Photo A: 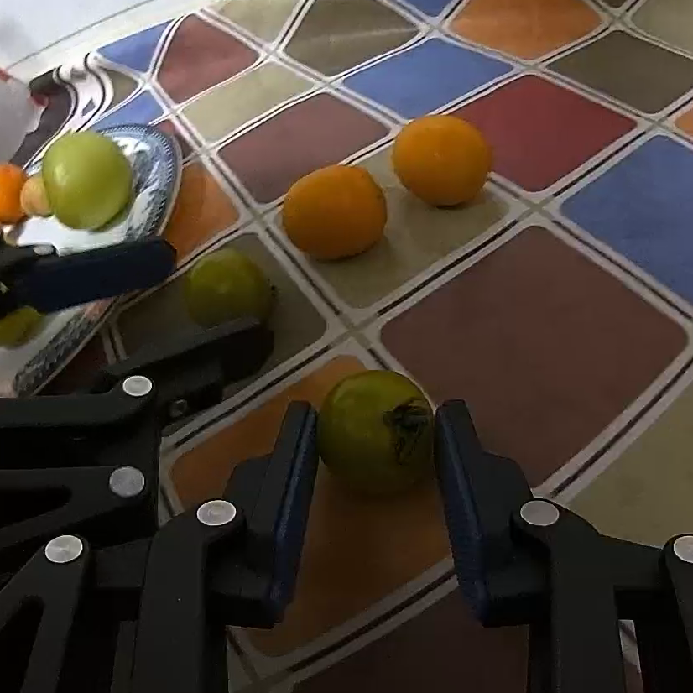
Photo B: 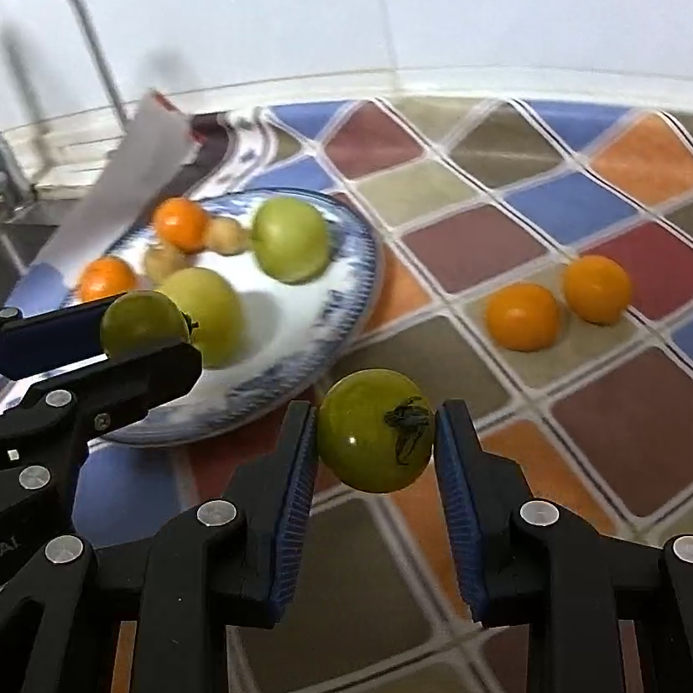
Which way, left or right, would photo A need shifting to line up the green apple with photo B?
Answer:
Right
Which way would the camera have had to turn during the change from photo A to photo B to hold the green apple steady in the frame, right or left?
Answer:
Right
